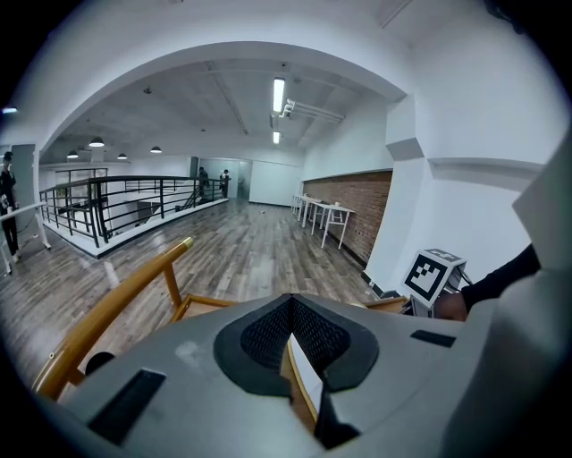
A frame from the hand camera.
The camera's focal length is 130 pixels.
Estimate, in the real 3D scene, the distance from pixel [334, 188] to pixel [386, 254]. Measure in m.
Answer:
2.26
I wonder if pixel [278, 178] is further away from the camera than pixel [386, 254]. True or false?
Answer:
True
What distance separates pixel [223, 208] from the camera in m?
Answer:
4.58
